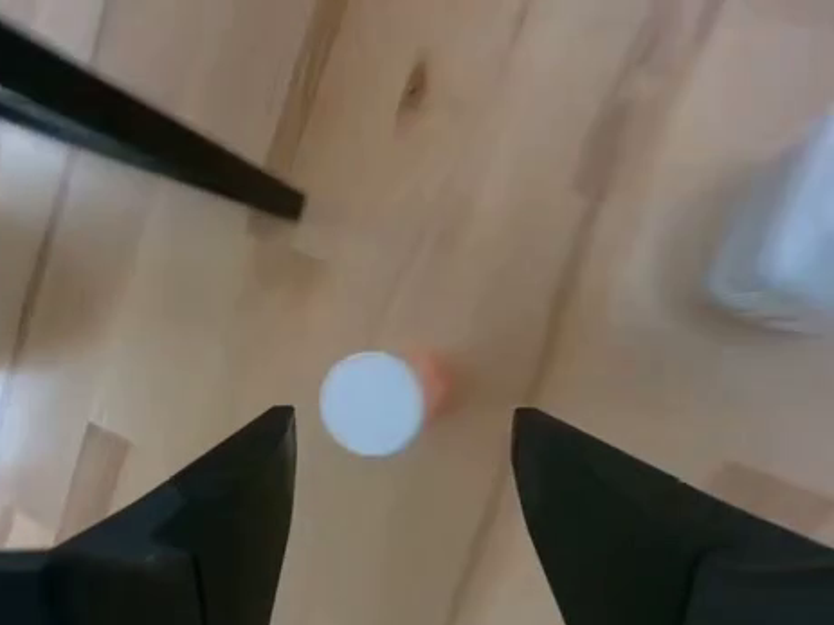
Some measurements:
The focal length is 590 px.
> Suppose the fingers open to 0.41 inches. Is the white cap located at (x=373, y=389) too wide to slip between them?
yes
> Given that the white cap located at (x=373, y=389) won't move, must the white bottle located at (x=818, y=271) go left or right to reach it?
left
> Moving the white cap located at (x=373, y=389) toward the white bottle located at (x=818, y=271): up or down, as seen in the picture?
up
